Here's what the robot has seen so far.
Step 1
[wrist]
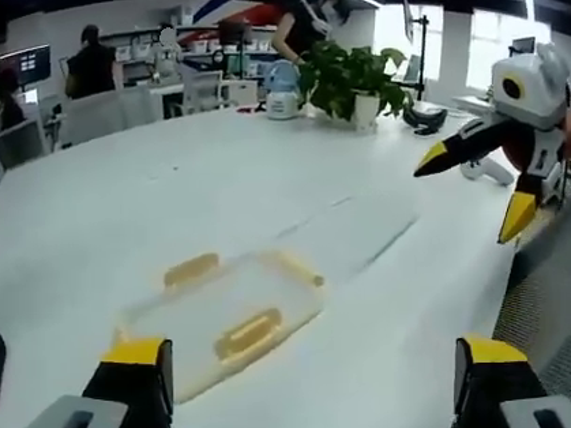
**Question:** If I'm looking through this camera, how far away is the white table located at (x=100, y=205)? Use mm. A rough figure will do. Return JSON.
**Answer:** {"answer_mm": 440}

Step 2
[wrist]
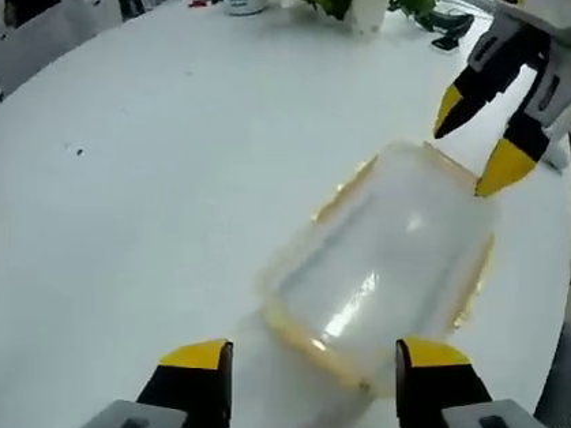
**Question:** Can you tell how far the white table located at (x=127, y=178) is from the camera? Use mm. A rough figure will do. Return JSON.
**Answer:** {"answer_mm": 291}

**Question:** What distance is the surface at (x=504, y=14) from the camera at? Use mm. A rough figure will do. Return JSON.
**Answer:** {"answer_mm": 130}

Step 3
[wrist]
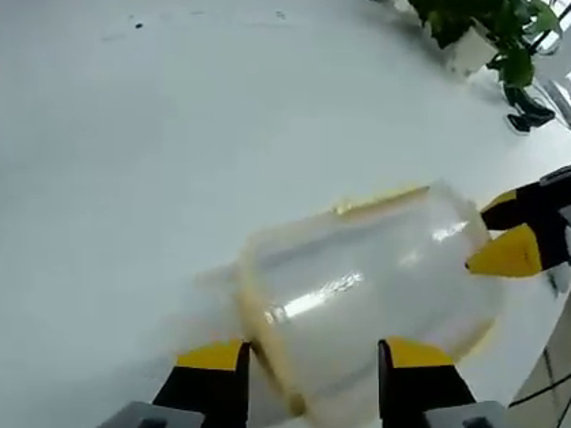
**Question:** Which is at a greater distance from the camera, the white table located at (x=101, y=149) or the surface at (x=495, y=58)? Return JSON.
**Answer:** {"answer": "surface at (x=495, y=58)"}

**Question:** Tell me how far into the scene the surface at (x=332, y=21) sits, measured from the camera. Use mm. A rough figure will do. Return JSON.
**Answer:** {"answer_mm": 401}

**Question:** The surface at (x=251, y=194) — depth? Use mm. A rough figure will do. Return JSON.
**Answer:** {"answer_mm": 224}

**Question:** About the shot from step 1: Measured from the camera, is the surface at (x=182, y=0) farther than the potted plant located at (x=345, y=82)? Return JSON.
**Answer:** {"answer": true}

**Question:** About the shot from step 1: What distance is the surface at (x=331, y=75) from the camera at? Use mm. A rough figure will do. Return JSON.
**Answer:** {"answer_mm": 776}

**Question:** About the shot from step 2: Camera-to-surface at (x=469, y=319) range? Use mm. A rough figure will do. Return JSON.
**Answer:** {"answer_mm": 200}

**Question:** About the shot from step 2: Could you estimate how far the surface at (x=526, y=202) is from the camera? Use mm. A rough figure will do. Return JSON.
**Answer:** {"answer_mm": 269}

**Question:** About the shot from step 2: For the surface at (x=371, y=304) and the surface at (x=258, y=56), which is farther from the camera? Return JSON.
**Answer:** {"answer": "surface at (x=258, y=56)"}

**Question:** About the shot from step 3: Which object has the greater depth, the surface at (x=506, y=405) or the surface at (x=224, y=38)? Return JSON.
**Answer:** {"answer": "surface at (x=224, y=38)"}

